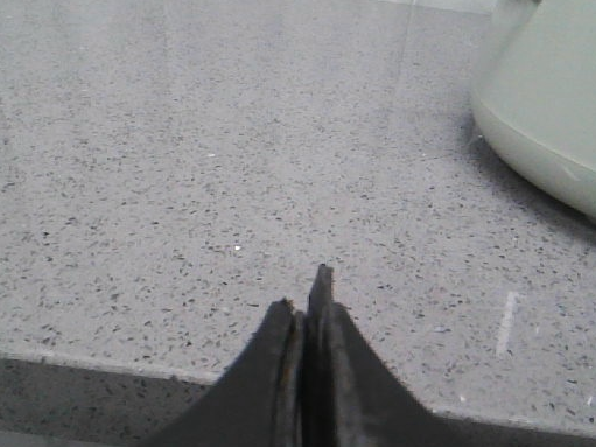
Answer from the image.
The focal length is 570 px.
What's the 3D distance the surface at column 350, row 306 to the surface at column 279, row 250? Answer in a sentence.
It's about 4.3 centimetres.

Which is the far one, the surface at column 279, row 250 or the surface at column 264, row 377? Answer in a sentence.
It would be the surface at column 279, row 250.

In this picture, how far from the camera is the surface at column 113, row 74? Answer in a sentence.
It's about 39.9 centimetres away.

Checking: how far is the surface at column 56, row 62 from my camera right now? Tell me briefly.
Roughly 40.8 centimetres from the viewpoint.

